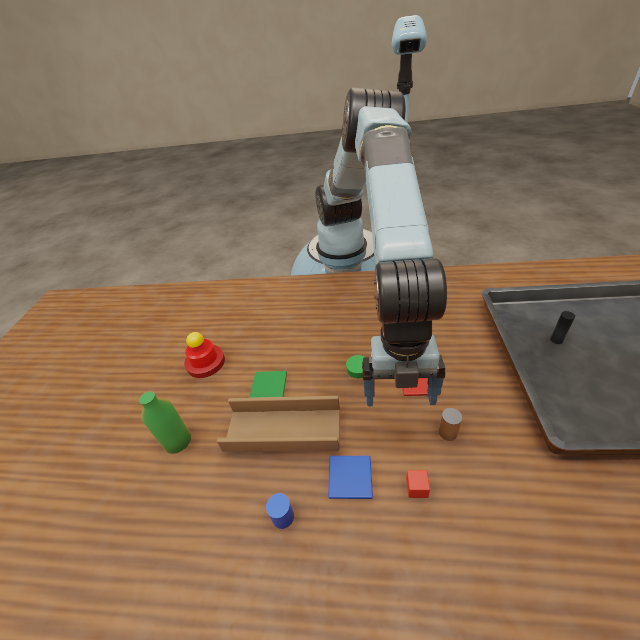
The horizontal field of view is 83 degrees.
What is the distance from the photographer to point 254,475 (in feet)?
2.309

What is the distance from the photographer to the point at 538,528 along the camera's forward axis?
58.8 centimetres

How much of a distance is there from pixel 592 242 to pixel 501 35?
371.2 centimetres

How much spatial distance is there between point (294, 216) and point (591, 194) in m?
2.611

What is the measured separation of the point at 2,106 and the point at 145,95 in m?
2.259

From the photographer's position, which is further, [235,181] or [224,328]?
[235,181]

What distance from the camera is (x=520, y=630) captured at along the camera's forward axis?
1.639 feet

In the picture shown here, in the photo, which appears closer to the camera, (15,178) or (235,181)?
(235,181)

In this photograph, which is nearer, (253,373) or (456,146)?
(253,373)

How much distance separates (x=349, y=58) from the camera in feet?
15.997

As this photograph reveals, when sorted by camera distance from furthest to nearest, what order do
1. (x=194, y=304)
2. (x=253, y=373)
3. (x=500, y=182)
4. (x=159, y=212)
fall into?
(x=159, y=212) > (x=500, y=182) > (x=194, y=304) > (x=253, y=373)

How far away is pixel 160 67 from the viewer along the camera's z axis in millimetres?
5044

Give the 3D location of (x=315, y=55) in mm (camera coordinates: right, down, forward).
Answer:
(-61, -3557, 4871)

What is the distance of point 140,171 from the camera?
16.221 ft

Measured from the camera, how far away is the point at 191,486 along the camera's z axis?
70.1cm

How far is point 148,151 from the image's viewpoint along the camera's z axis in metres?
5.648

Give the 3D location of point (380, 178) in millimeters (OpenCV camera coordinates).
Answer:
(89, -208, 532)

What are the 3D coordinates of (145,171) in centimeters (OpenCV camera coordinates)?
(-237.1, -201.7, 492.1)

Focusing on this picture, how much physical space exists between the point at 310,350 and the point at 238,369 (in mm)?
188

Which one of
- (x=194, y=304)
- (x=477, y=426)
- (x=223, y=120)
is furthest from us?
(x=223, y=120)

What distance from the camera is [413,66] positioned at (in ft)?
16.083

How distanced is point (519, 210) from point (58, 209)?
4.878 metres

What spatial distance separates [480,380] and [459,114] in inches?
223.68
